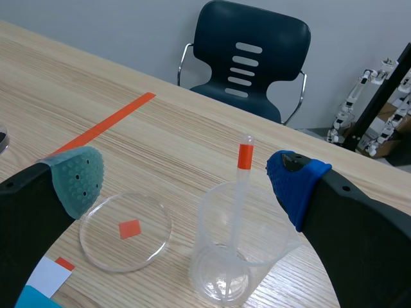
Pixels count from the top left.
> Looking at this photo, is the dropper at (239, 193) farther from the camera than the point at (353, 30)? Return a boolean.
False
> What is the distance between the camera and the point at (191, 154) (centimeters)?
Roughly 37.9 cm.
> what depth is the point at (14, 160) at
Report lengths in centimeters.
Roughly 31.2 cm.
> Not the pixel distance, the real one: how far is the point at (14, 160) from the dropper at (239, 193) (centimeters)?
Roughly 28.8 cm.
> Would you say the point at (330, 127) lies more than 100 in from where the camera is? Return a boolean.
False
